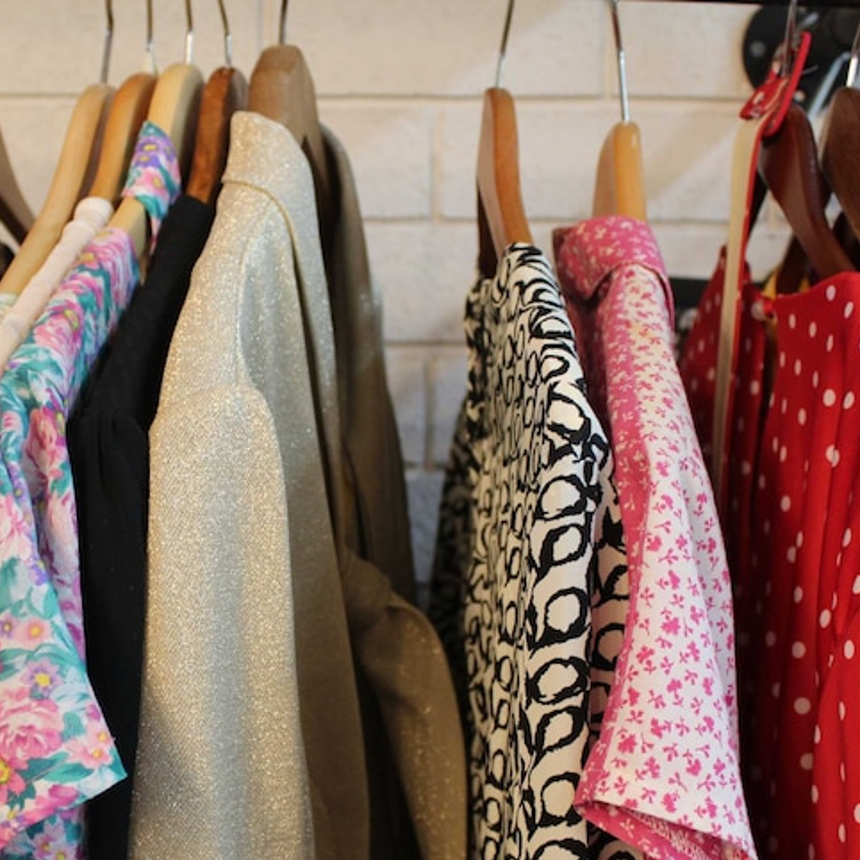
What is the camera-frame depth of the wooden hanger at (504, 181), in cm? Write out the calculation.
Edge pixels: (489, 87), (494, 275)
Real span across the line of sight ≈ 11.2 cm
Apparent span = √((494 - 489)² + (275 - 87)²) = 188 px
Focal length ≈ 1100 px
Distance from the camera = focal length × real span / apparent span = 1100 × 11.2 / 188 = 65.5 cm
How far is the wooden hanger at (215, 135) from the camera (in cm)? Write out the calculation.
Edge pixels: (234, 67), (192, 198)
Real span across the line of sight ≈ 7.7 cm
Apparent span = √((234 - 192)² + (198 - 67)²) = 138 px
Distance from the camera = focal length × real span / apparent span = 1100 × 7.7 / 138 = 61.4 cm
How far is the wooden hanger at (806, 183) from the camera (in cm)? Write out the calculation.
Edge pixels: (791, 106), (841, 272)
Real span across the line of sight ≈ 9.8 cm
Apparent span = √((841 - 791)² + (272 - 106)²) = 173 px
Distance from the camera = focal length × real span / apparent span = 1100 × 9.8 / 173 = 62.3 cm
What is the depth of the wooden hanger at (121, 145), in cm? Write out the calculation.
Edge pixels: (141, 72), (102, 199)
Real span across the line of sight ≈ 7.4 cm
Apparent span = √((141 - 102)² + (199 - 72)²) = 133 px
Distance from the camera = focal length × real span / apparent span = 1100 × 7.4 / 133 = 61.2 cm
